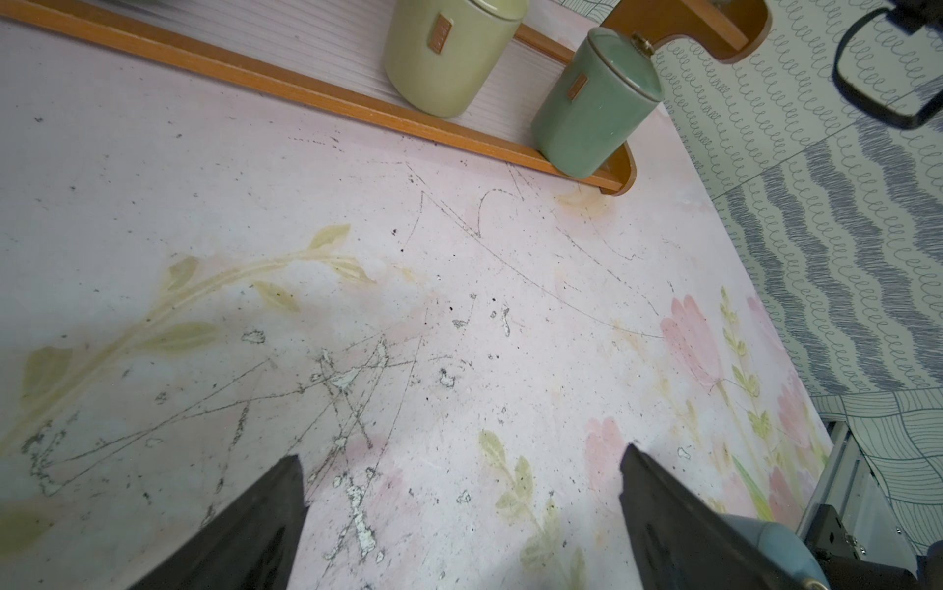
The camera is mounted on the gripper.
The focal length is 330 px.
axial distance tip to the green canister at 604,95 (metres):
0.229
the green canister at 604,95 sideways correction (metres):
right 0.108
hand-cam up/down offset from the gripper's centerline to the green canister at 604,95 (metres):
up 0.096
